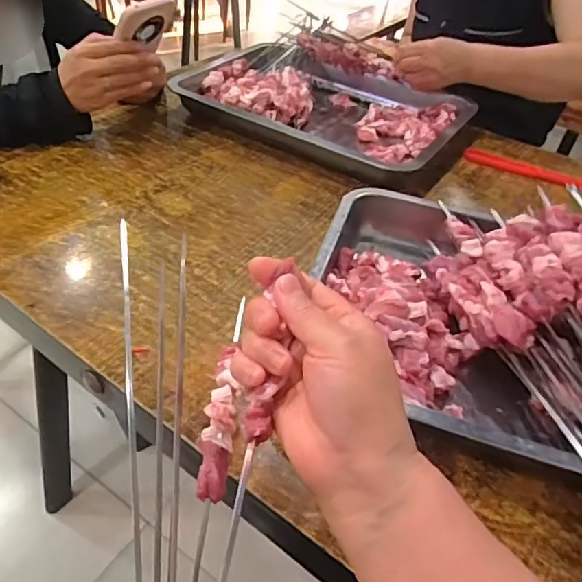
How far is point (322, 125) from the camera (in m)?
0.771
